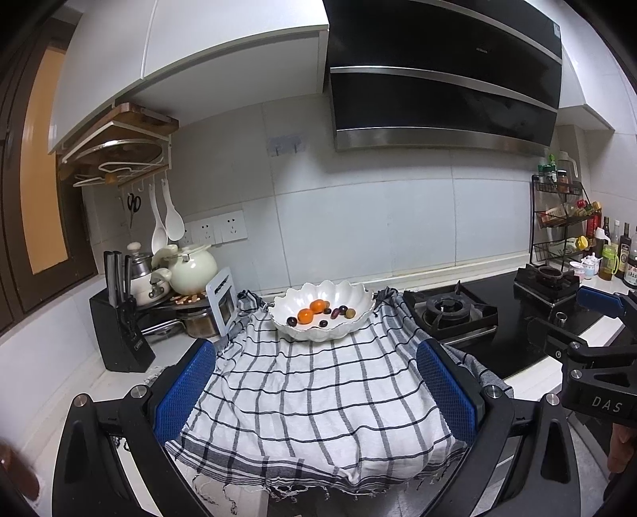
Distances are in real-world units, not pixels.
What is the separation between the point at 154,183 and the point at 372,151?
66.9 cm

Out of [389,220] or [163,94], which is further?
[389,220]

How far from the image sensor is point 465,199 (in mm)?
714

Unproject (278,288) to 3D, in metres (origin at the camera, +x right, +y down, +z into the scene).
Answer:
(-0.124, 0.063, 0.806)

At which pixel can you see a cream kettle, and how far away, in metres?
(193,267), 0.618 metres

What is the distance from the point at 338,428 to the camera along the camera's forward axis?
333 mm

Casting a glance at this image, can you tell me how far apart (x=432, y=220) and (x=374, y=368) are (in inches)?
21.06

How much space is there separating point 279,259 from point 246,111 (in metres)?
0.490

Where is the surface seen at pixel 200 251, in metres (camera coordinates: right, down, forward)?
(-0.328, -0.052, 0.641)

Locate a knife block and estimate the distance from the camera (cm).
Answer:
(119, 330), 44.8 cm

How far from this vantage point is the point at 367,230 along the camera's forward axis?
2.456ft

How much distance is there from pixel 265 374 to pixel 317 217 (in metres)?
0.473

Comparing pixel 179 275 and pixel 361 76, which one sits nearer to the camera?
pixel 361 76

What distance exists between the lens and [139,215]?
619mm

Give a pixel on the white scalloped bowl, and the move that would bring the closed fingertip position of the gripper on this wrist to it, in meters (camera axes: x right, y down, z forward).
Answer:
[350, 290], offset (0.105, 0.028, 0.603)

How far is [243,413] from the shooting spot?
382 millimetres

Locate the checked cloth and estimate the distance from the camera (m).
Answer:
(314,390), 0.426 m

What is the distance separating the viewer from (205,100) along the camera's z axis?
1.575 ft

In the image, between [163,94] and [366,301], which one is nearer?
[163,94]

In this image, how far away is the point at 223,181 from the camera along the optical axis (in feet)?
2.261

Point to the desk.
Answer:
(126,386)

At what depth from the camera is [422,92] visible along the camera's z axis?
477mm
